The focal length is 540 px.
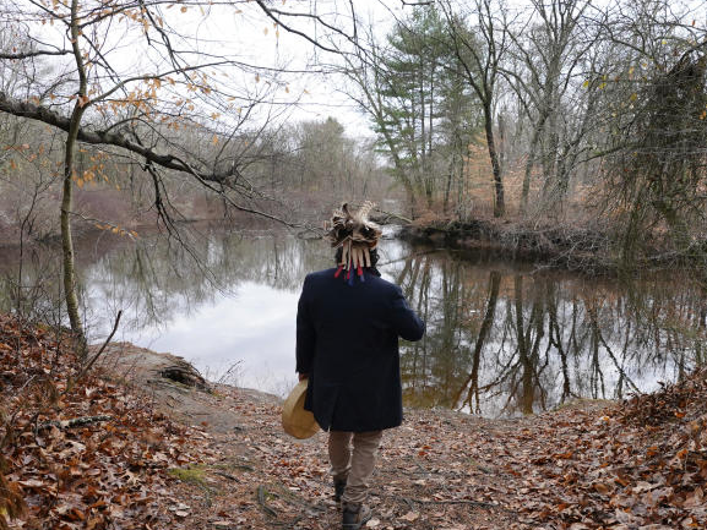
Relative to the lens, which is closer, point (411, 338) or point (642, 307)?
point (411, 338)

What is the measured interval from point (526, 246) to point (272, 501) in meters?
21.7

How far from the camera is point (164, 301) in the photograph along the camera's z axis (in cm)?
1780

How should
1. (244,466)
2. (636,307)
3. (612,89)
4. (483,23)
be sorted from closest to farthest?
(244,466) < (612,89) < (636,307) < (483,23)

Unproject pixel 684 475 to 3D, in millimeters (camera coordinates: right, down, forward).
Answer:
(2437, 1554, 3789)

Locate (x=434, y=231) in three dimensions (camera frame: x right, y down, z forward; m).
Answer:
(4.91, -1.90, 32.67)

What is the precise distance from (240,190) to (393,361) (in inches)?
185

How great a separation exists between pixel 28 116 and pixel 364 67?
4627 millimetres

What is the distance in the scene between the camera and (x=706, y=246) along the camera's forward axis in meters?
6.42

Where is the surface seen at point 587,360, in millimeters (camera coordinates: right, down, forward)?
(5868, 2413, 13203)

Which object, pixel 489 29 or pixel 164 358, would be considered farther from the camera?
pixel 489 29

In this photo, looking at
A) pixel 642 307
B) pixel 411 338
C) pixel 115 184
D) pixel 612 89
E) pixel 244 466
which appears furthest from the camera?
pixel 642 307

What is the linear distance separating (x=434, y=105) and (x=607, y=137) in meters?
25.4

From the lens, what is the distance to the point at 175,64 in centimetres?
643

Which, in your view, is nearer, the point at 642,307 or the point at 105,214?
the point at 642,307

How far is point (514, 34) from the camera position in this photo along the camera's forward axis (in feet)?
70.6

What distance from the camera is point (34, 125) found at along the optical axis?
30.9 ft

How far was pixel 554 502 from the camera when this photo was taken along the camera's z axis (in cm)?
435

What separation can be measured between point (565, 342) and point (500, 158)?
49.9 ft

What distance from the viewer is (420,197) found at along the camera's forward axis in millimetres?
32906

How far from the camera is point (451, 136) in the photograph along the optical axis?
2962 cm

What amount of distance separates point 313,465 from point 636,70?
5645 mm

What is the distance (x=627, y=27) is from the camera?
5.73 meters
